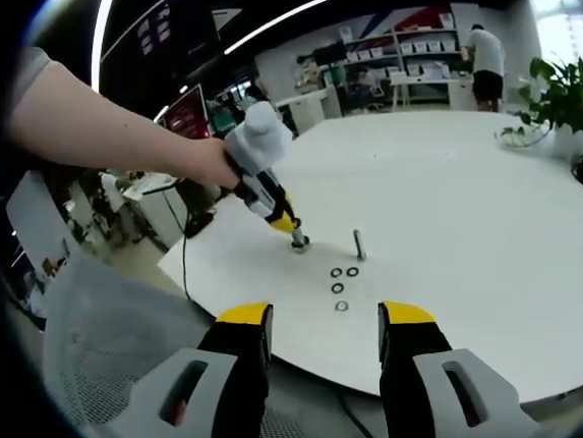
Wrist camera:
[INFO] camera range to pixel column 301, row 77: 412.9 centimetres
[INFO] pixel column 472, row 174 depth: 36.7 centimetres
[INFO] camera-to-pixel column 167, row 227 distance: 191.5 centimetres
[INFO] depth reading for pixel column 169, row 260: 55.3 centimetres
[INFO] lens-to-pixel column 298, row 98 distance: 328.9 centimetres
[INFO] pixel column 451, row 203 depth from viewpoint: 33.5 centimetres
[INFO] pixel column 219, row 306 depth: 35.7 centimetres
